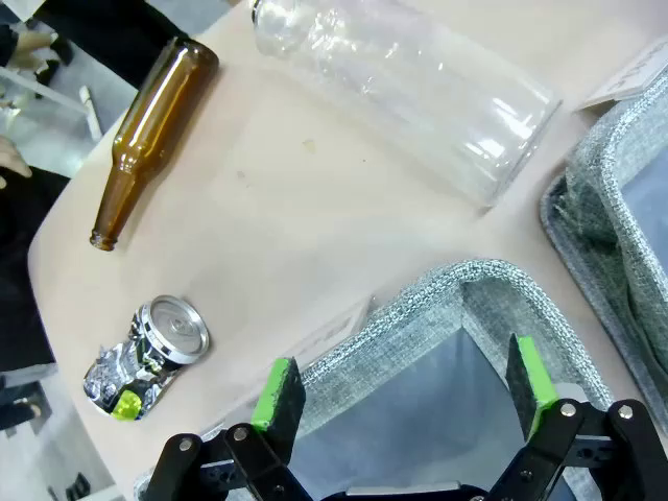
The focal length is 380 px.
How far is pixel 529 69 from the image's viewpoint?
231 mm

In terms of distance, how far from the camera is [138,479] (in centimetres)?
27.6

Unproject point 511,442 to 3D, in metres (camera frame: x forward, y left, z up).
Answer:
(0.205, -0.114, -0.120)

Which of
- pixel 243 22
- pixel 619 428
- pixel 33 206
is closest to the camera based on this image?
pixel 619 428

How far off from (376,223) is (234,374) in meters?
0.154

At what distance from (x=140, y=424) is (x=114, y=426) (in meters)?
0.043

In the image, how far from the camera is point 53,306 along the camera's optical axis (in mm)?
346

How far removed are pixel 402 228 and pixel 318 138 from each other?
0.092 m

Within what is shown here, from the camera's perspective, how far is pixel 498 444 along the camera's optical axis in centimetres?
20.8

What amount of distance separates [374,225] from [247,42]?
0.209 metres

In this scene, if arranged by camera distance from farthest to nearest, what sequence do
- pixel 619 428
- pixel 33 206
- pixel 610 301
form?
pixel 33 206
pixel 610 301
pixel 619 428

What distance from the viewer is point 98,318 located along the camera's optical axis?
1.051 feet

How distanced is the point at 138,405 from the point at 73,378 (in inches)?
5.01

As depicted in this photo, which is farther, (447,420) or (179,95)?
(179,95)

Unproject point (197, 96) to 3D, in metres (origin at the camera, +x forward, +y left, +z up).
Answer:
(0.288, 0.117, 0.136)

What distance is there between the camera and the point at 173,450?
87mm

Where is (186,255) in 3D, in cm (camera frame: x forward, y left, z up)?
(29.4, 12.2, 0.1)

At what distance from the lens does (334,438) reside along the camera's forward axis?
239 millimetres

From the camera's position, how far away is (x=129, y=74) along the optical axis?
1.082m

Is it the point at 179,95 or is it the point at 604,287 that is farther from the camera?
the point at 179,95

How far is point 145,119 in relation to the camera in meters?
0.263

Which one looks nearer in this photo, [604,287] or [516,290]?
[516,290]

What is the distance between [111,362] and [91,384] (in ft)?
0.114
